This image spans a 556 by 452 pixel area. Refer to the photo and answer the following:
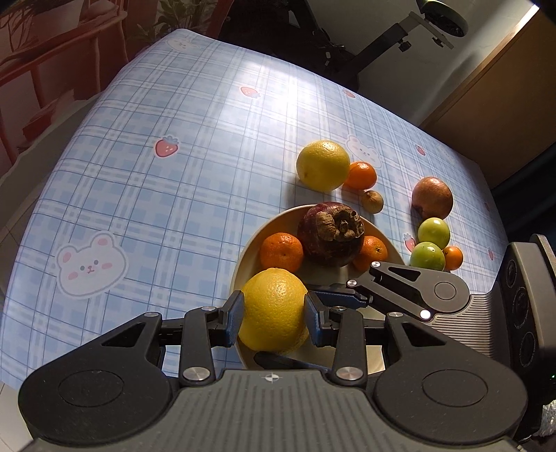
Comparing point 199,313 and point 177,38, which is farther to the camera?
point 177,38

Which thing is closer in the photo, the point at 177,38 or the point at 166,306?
the point at 166,306

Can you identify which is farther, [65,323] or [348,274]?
[348,274]

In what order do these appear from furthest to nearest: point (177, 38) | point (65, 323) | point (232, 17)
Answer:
1. point (232, 17)
2. point (177, 38)
3. point (65, 323)

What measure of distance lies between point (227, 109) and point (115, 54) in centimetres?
57.5

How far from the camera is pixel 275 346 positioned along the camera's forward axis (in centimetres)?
14.5

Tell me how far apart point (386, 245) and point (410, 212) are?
0.12 m

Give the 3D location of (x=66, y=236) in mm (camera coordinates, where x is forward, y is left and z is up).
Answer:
(173, 177, 0)

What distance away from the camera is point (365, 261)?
0.774 feet

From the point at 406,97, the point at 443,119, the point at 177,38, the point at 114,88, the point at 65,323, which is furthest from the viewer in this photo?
the point at 406,97

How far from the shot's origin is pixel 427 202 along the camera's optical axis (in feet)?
1.02

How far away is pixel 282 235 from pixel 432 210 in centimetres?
23.8

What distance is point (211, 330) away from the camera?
97 mm

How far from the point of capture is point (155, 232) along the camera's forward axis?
0.20 meters

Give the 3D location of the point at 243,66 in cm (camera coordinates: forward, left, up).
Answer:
(35.1, 4.7, 27.1)

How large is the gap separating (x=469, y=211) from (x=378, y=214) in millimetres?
302

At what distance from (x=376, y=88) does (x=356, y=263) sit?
3.964 feet

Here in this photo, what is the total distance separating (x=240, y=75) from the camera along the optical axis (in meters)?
0.34

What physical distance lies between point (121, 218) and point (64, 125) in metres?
0.63

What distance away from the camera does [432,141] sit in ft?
1.63

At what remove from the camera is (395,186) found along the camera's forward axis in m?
0.35

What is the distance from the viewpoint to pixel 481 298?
137mm

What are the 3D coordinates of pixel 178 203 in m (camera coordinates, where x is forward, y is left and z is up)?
(0.223, 0.085, 0.029)
